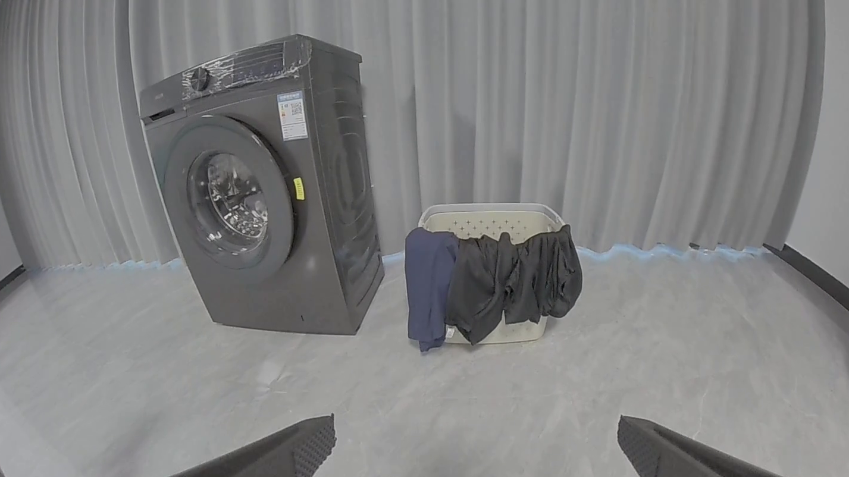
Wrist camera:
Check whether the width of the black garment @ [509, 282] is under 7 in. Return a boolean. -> false
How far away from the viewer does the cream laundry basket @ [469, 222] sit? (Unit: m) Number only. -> 0.972
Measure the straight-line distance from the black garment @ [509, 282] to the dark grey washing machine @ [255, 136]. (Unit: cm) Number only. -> 69.0
